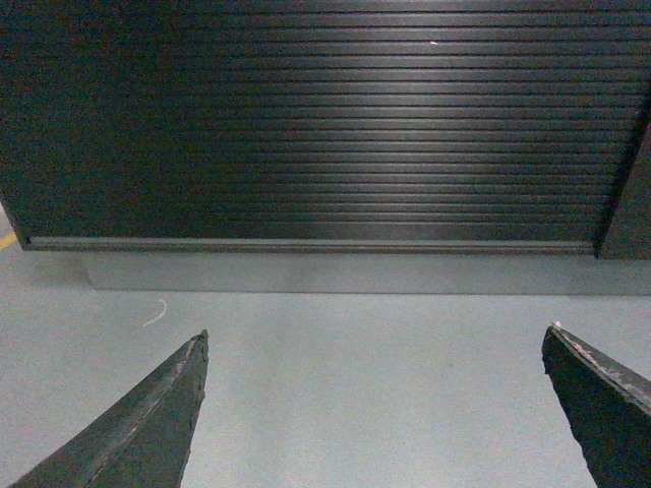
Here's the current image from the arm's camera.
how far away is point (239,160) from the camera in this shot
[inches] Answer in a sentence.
Point (239,160) sits about 32.5 inches away.

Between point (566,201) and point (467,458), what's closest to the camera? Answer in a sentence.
Point (467,458) is in front.

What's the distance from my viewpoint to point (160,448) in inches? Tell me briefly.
3.1 inches.

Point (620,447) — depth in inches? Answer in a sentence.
Its depth is about 2.9 inches.

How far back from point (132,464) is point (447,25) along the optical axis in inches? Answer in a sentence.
I'd say 24.3 inches.

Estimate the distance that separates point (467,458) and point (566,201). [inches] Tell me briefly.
~21.0 inches

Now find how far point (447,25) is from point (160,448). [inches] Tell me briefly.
About 30.5 inches apart.

